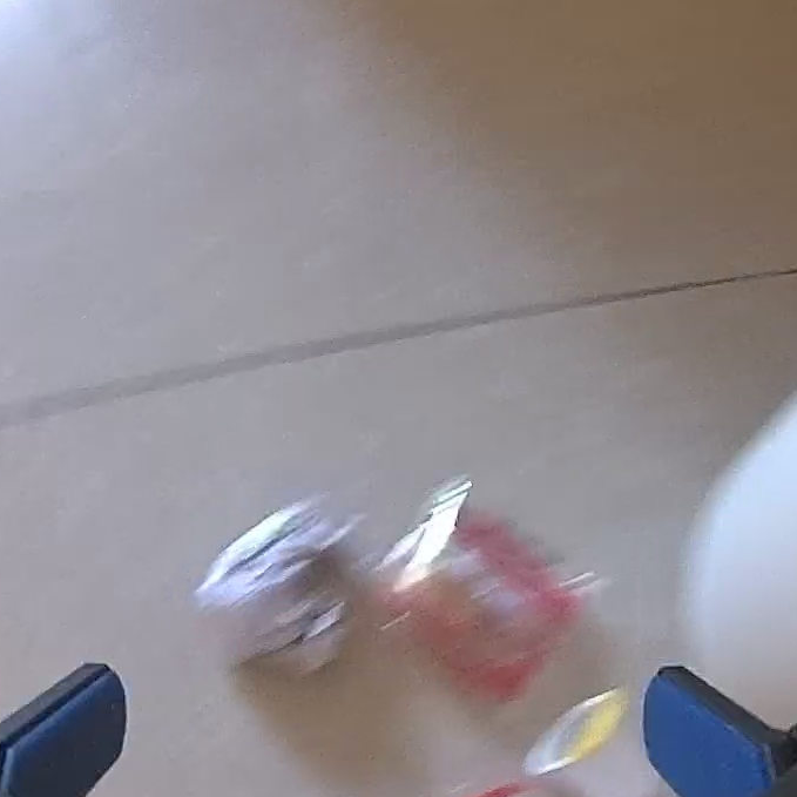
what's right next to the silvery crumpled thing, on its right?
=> a blurry red shiny item
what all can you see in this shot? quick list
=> Two blue-padded gripper fingers, a blurry silvery crumpled item, a blurry red shiny item, a small yellow and white item, a bit of something red at the bottom edge, and a smooth white shape at the right, all over a plain floor-like surface.
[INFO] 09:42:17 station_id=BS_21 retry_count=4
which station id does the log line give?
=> The station id is BS_21.
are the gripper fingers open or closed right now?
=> They're open, with a wide gap between them.
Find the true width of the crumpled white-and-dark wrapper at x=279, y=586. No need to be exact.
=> 7 centimetres
